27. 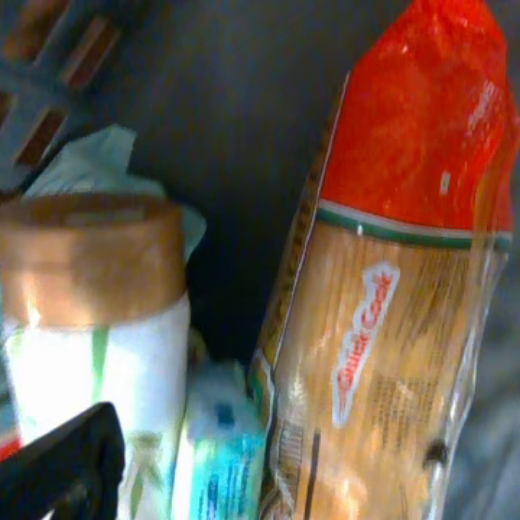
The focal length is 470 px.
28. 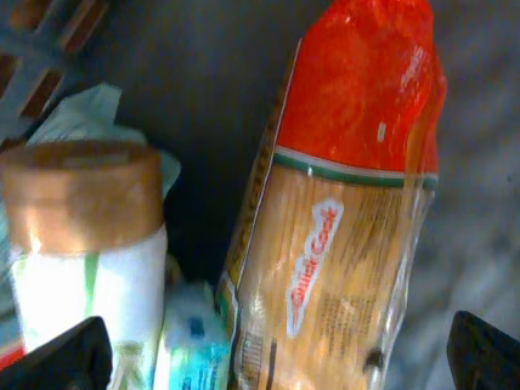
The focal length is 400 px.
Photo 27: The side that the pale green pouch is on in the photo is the left.
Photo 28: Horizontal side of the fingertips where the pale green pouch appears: left
